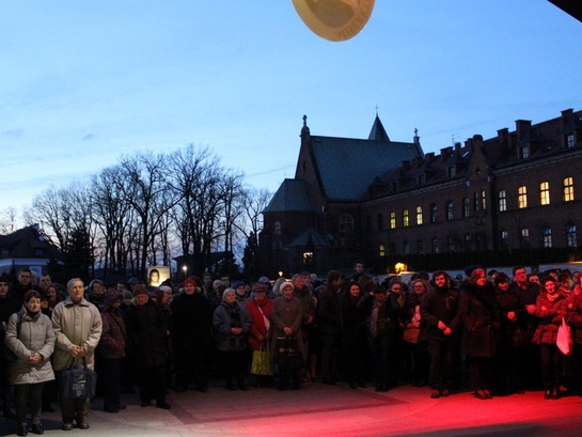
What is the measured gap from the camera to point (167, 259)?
76.9m

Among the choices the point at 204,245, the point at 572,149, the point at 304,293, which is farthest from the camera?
the point at 204,245

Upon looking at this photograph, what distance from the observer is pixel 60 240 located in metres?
67.6

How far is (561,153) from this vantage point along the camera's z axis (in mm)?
55800

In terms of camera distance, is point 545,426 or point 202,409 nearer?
point 545,426

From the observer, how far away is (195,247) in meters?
64.6

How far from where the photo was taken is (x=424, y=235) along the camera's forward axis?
74666 mm

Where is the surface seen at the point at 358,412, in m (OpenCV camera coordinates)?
(0.96, 2.77, 10.25)

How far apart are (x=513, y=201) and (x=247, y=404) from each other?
5425cm

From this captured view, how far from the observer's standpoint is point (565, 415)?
954 centimetres

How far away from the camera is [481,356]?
1126 centimetres

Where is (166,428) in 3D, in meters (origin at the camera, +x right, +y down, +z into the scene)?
(-1.63, 2.74, 9.33)

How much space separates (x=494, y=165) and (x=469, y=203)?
500 cm

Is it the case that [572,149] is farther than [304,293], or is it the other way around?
[572,149]

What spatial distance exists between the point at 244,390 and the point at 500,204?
54.3m

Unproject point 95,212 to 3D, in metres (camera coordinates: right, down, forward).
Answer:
(-19.22, -0.63, 69.83)

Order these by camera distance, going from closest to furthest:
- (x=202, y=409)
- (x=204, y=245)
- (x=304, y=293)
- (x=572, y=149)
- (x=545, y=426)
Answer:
(x=545, y=426)
(x=202, y=409)
(x=304, y=293)
(x=572, y=149)
(x=204, y=245)

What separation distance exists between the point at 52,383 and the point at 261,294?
13.5 feet

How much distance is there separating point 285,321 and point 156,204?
53.8 m

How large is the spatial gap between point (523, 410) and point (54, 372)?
670cm

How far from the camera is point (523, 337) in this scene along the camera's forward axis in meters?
11.6

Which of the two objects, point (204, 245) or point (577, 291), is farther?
point (204, 245)

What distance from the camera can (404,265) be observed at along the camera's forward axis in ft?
186
